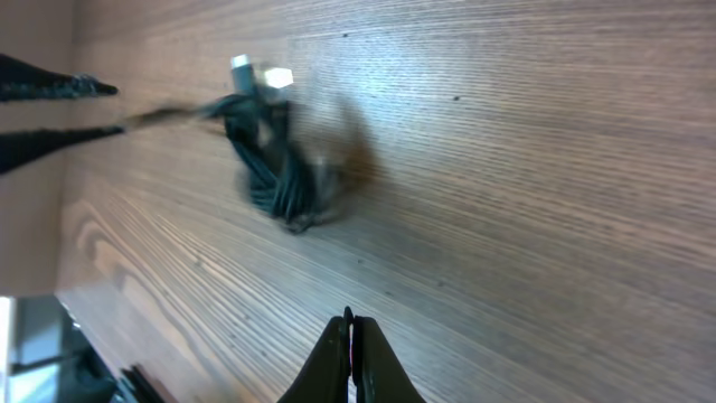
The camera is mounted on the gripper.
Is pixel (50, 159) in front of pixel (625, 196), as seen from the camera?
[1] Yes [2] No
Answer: 2
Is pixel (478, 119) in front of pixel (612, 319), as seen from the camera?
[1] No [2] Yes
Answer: 1
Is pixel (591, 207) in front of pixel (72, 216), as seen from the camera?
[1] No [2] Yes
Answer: 2
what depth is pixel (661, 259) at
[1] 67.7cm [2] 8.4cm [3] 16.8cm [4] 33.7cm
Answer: 3
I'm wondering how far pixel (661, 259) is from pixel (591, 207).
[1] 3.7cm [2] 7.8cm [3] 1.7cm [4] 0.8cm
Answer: 1
